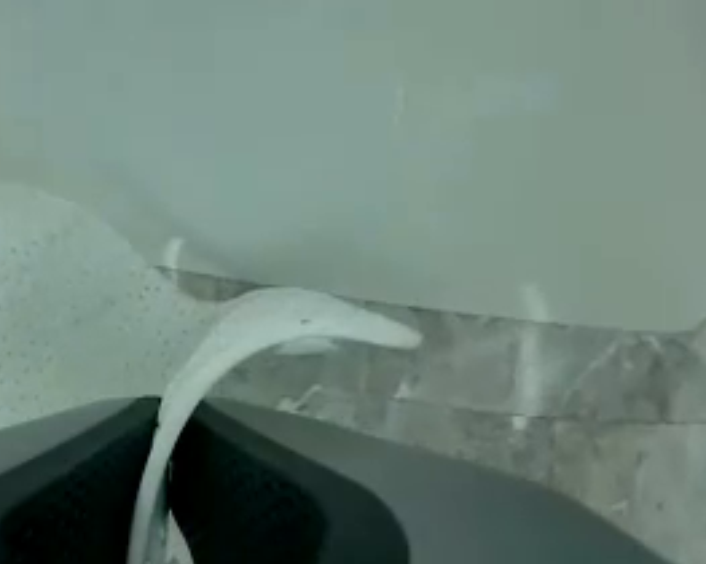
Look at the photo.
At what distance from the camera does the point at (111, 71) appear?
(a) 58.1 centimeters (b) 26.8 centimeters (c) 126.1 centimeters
b
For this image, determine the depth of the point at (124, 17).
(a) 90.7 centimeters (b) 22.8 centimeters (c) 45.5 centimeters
b
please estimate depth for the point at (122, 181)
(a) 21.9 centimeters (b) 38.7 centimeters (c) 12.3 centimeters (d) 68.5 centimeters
b
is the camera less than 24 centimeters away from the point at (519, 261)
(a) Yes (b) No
b
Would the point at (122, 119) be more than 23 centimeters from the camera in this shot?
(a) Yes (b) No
a
